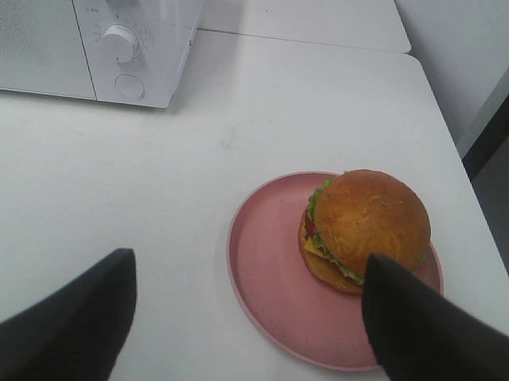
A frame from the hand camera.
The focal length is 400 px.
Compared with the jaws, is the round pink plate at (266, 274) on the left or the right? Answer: Right
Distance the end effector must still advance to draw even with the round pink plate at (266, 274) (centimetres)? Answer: 21.5 centimetres
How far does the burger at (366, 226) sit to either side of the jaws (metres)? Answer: Right by 0.093 metres
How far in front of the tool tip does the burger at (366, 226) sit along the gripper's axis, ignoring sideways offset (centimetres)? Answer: 18.0 centimetres
